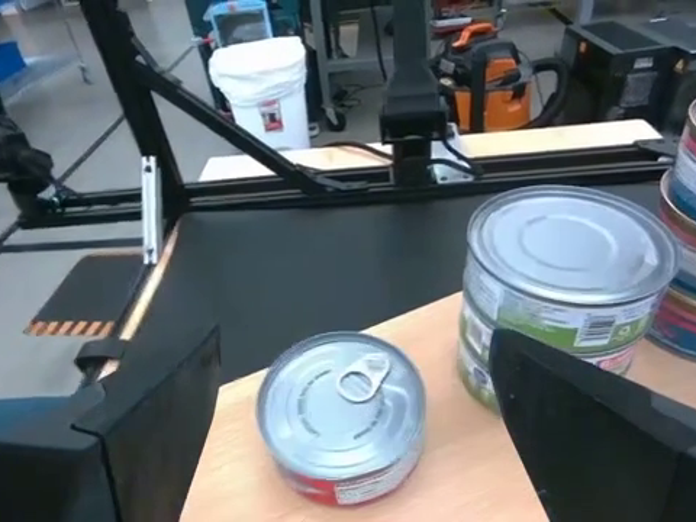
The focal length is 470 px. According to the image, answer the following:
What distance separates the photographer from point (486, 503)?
22.3 centimetres

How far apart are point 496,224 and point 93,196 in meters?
0.73

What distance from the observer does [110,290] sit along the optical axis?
1.90 metres

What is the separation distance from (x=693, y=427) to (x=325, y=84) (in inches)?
113.19

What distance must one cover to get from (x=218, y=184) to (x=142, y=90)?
182 millimetres

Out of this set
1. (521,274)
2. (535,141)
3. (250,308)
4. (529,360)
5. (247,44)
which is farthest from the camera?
(247,44)

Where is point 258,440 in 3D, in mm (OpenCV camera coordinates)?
(-50, 100, 257)

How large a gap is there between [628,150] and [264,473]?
0.70 m

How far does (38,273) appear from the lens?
6.878 feet

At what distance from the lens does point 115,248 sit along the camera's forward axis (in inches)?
85.65

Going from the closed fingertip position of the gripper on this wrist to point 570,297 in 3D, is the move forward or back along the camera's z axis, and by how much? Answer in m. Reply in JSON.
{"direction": "forward", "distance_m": 0.081}

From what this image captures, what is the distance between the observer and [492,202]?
0.791ft

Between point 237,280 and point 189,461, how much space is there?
513mm

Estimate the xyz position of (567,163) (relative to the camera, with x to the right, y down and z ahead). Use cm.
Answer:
(31.9, -14.3, 70.4)

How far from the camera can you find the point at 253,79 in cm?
221.5

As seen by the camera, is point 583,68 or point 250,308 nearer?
point 250,308

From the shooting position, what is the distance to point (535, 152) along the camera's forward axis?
717mm

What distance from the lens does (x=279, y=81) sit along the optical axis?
2.25 m

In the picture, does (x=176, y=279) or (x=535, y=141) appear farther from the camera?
(x=535, y=141)

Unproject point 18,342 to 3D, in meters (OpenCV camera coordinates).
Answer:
(-1.317, 0.327, 1.763)

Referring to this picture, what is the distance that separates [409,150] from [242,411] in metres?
0.47

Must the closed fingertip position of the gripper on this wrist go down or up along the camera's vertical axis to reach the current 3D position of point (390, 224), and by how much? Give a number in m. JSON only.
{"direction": "up", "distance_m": 0.069}

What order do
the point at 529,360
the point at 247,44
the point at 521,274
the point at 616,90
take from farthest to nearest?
the point at 247,44 > the point at 616,90 > the point at 521,274 > the point at 529,360

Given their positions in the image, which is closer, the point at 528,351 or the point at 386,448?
the point at 528,351

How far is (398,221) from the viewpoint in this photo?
64.0 centimetres

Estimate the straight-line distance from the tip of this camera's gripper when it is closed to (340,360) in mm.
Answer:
151

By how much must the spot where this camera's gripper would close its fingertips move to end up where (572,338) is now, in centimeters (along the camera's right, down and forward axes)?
(8.9, 1.3, 9.0)
